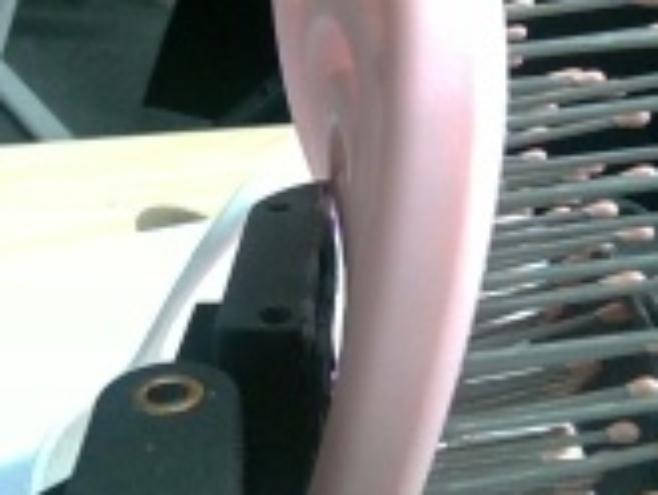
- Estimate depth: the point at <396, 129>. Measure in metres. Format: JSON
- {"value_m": 0.061}
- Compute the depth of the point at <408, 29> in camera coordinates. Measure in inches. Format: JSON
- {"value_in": 2.4}
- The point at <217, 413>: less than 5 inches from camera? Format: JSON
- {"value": true}
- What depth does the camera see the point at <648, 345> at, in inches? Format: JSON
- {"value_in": 3.1}
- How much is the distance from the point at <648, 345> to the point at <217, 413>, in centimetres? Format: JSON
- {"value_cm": 4.0}
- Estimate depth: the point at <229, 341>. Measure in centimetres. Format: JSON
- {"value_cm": 7.9}
